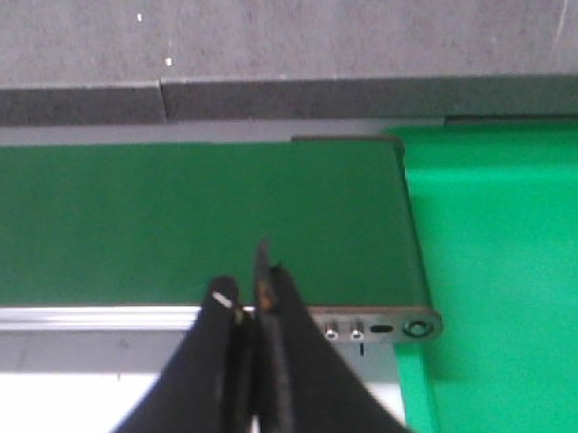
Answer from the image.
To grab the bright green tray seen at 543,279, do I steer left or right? right
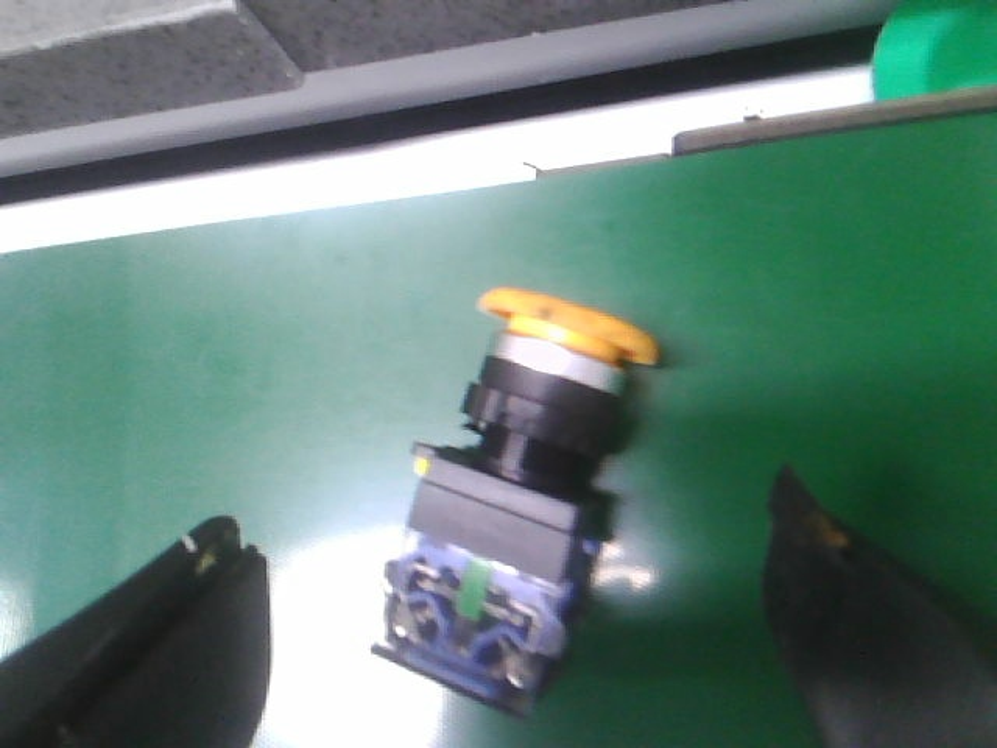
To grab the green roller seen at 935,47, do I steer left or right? right
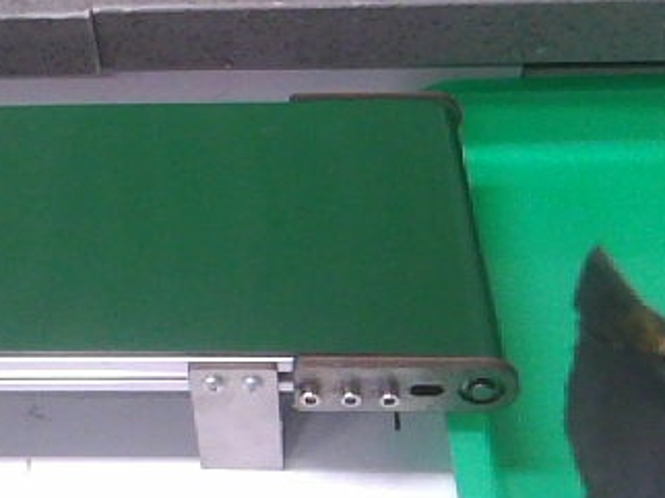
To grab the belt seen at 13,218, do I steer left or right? left
